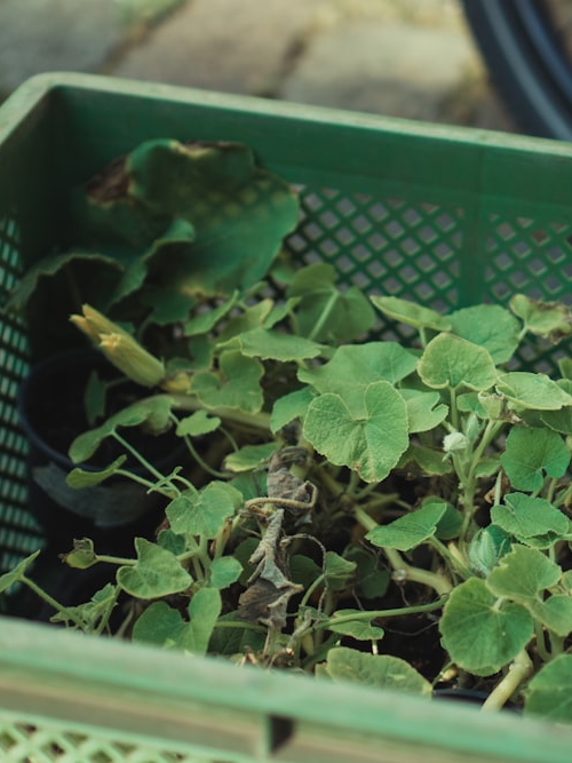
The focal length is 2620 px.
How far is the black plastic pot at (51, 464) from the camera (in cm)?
122.2
